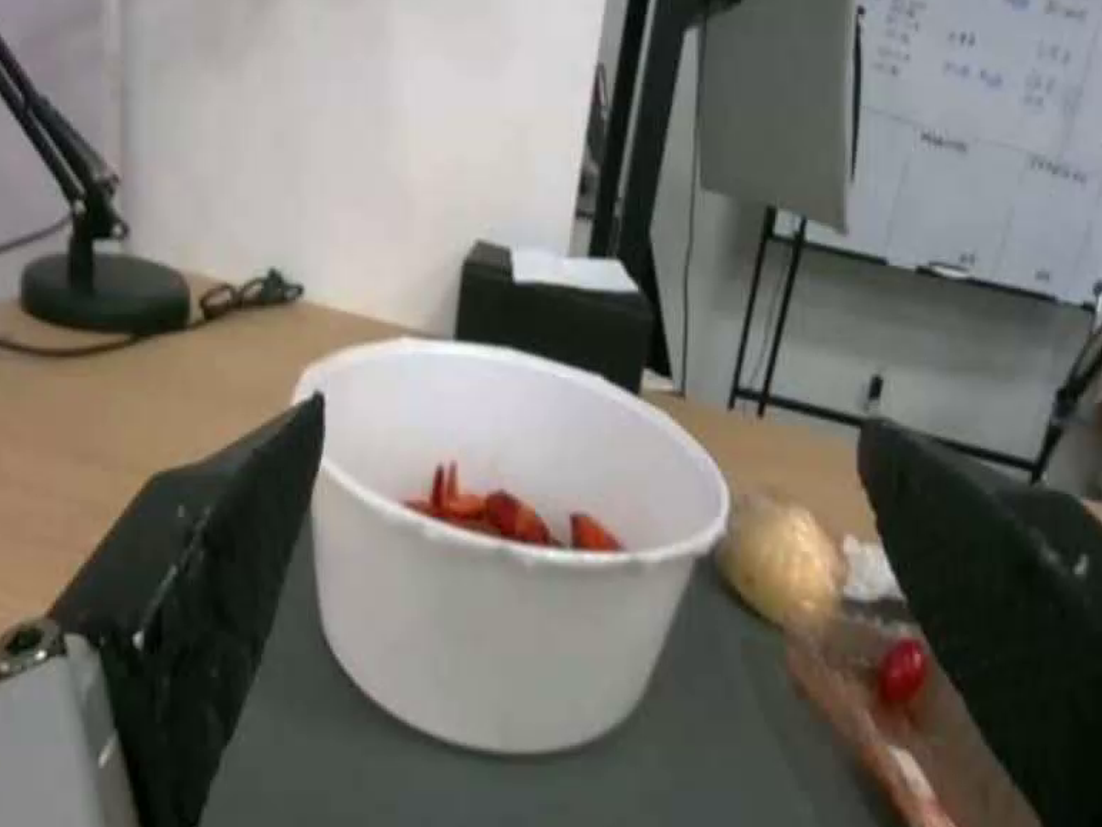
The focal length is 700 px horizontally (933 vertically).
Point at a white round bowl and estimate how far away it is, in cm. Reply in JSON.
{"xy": [504, 646], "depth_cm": 30.0}
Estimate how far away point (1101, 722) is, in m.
0.07
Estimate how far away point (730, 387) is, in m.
3.07
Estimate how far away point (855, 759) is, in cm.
37.3
